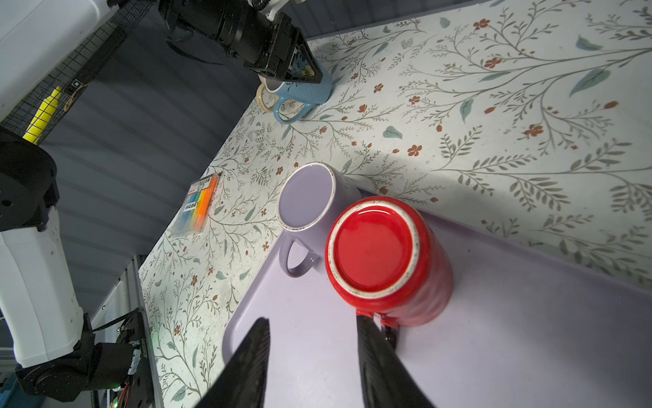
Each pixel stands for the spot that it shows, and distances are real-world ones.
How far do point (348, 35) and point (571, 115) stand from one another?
16.47 inches

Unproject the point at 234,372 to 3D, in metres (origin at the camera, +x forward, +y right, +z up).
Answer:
(0.065, -0.023, -0.046)

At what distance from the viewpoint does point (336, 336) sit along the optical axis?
237 millimetres

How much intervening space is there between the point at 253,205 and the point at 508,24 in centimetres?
43.8

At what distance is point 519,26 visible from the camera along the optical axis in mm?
274

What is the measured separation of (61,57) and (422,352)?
417mm

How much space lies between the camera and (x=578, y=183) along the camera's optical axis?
185mm

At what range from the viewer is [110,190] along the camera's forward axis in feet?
1.829

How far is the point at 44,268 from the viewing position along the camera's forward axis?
10.70 inches

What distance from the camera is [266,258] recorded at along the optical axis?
326mm

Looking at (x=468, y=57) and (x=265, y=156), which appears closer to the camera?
(x=468, y=57)

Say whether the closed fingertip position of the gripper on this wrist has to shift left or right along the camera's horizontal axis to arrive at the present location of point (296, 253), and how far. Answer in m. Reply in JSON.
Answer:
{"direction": "left", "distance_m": 0.023}

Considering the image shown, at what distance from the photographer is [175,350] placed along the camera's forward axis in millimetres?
371

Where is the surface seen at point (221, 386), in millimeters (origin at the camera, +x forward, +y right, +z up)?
(61, -25, -47)

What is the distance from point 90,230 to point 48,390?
1.147 ft

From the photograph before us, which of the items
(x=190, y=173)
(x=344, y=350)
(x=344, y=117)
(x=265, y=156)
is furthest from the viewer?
(x=190, y=173)

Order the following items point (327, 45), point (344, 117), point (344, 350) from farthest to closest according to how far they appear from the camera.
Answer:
point (327, 45) > point (344, 117) > point (344, 350)

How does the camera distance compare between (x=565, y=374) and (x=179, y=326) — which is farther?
(x=179, y=326)

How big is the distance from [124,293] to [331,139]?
61.9cm

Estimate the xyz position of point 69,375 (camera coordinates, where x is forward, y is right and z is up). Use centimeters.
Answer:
(32.2, -34.6, -23.4)

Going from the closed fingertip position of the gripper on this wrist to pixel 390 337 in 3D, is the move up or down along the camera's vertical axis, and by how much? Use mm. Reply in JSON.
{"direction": "down", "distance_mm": 63}

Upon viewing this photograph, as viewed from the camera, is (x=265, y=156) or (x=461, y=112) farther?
(x=265, y=156)

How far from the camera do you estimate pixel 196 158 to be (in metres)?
0.660

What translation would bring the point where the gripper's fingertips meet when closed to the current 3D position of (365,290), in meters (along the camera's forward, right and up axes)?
(0.063, 0.036, -0.009)

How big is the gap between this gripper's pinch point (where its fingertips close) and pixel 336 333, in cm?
16.6

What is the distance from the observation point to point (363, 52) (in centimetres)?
43.4

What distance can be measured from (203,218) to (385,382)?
50.8 centimetres
